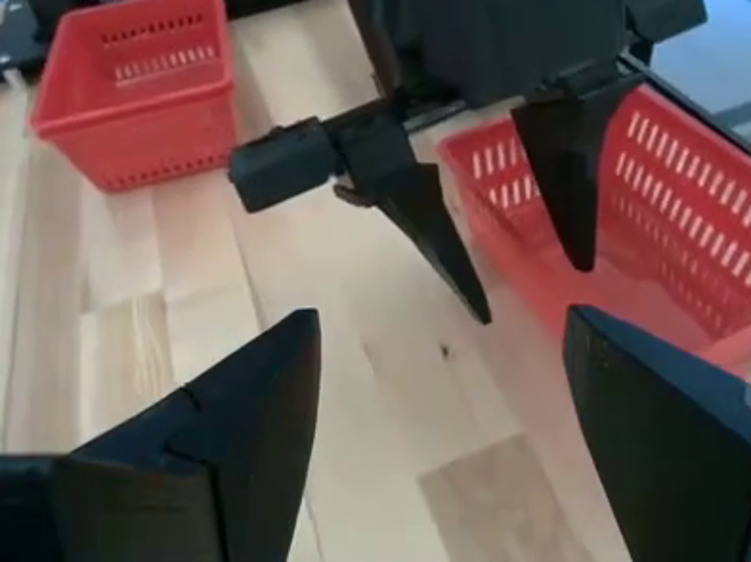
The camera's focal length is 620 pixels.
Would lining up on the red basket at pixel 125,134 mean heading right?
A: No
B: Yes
A: No
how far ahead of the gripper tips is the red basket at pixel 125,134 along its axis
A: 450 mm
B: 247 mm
B: 247 mm
